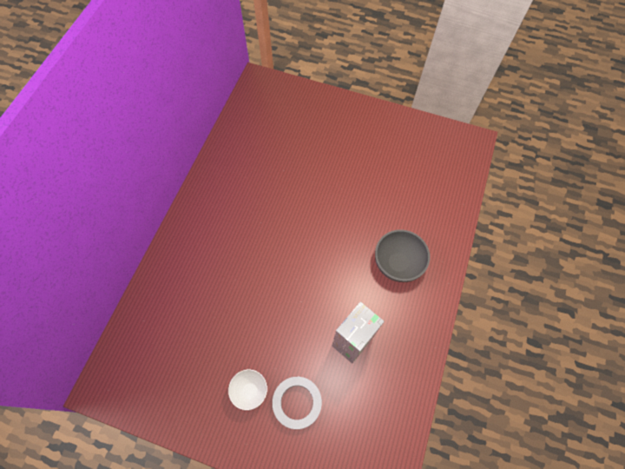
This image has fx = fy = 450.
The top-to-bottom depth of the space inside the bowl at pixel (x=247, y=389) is 4.3 cm.
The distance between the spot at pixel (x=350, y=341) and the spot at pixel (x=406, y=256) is 36.5 cm.
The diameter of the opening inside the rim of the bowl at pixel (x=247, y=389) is 8.6 cm.
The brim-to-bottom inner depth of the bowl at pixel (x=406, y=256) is 5.6 cm.
